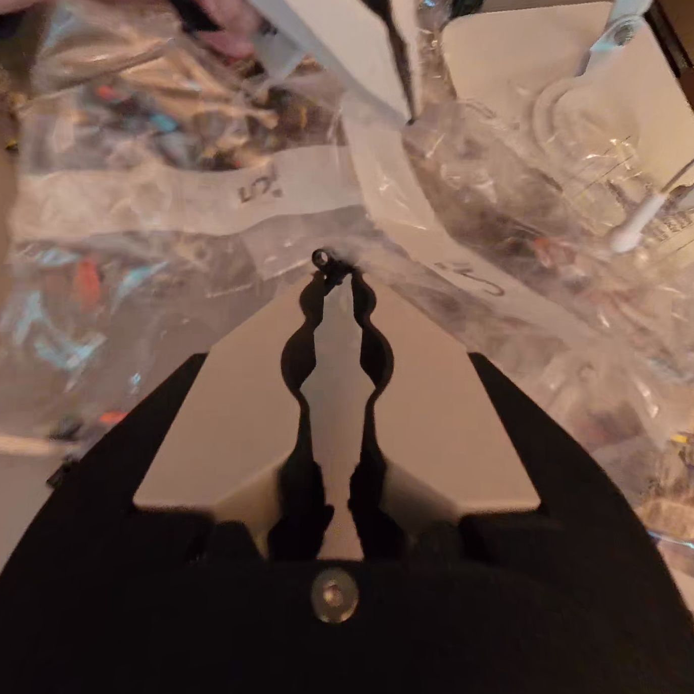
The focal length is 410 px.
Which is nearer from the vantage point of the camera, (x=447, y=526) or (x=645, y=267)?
(x=447, y=526)

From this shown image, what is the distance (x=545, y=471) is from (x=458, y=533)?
0.020m

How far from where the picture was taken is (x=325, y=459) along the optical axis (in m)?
0.221

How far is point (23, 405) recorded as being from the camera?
0.690 ft

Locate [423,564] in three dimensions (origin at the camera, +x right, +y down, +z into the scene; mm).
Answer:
(10, 28, 55)

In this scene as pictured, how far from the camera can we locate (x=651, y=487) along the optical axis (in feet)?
0.716

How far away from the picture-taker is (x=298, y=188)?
0.218 metres

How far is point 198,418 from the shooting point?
7.9cm

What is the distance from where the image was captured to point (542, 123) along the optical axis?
0.266 metres

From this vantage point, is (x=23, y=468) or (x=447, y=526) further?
(x=23, y=468)

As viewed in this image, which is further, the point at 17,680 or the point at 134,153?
the point at 134,153

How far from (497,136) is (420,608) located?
0.953ft

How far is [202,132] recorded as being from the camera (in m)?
0.229

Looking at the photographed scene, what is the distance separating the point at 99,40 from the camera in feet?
0.702

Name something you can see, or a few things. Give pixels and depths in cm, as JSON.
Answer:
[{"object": "small black Lego pin", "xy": [323, 260], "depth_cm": 14.7}]

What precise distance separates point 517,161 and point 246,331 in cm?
24.1

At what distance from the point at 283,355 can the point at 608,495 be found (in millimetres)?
66

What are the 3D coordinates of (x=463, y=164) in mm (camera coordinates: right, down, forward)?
(75, -120, 255)
